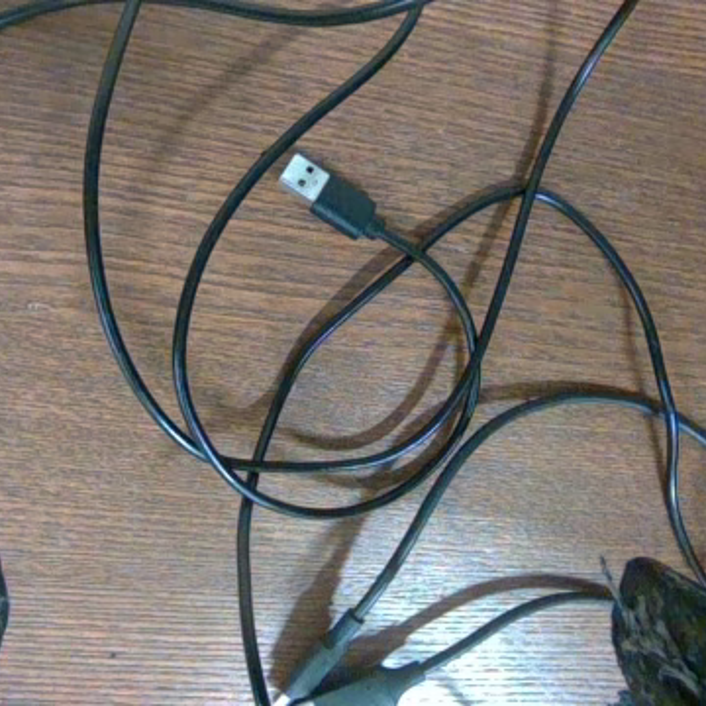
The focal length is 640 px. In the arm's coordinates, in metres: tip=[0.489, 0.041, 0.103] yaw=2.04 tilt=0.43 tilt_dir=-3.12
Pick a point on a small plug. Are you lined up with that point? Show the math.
Small plug: at (342, 204)
Spot straight below the gripper: (251, 444)
Error right in the picture ≈ 0.028 m
Error up in the picture ≈ 0.075 m
Picture right, in the arm's axes = (cos(yaw), sin(yaw)) = (cos(2.04), sin(2.04)) = (-0.452, 0.892)
Picture up, in the arm's axes = (-sin(yaw), cos(yaw)) = (-0.892, -0.452)
Move = error right × picture right + error up × picture up = 0.028 × (-0.452, 0.892) + 0.075 × (-0.892, -0.452) = (-0.080, -0.009) m
Target = tip + move = (0.489, 0.041) + (-0.080, -0.009) = (0.409, 0.032) m
Distance to move = √((-0.080)² + (-0.009)²) = 0.081 m
Lined up (within 0.02 m)? 0.081 ≥ 0.02, so no
